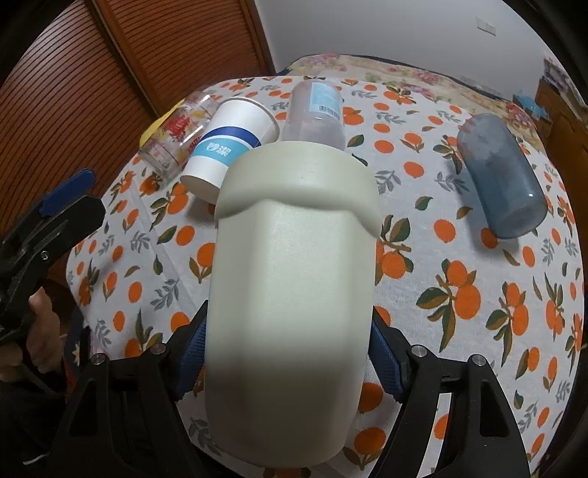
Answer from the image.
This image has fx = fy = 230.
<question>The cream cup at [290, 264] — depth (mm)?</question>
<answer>75 millimetres.</answer>
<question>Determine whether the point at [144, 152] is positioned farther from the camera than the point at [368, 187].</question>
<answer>Yes.</answer>
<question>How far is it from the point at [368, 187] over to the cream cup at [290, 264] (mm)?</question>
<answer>47 millimetres.</answer>
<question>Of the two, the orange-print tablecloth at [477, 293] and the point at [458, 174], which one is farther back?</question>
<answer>The point at [458, 174].</answer>
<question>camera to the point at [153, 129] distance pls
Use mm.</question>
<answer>476 millimetres.</answer>
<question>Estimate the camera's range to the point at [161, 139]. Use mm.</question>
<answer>203 millimetres.</answer>
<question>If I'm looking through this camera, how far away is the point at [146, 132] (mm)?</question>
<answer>490 millimetres.</answer>
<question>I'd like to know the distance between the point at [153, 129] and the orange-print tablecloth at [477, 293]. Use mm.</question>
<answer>709 millimetres.</answer>
